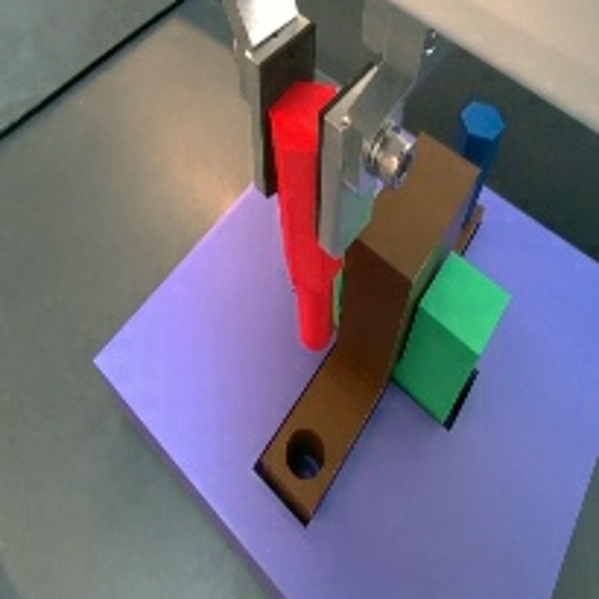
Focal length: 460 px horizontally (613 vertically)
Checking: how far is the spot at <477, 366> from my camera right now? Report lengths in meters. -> 0.251 meters
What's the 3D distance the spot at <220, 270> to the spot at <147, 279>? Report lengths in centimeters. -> 8.9 centimeters
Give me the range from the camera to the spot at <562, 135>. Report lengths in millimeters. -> 324 millimeters
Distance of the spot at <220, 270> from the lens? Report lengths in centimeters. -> 27.4 centimeters
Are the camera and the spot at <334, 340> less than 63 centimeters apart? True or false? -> True
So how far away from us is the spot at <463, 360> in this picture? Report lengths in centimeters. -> 20.2 centimeters
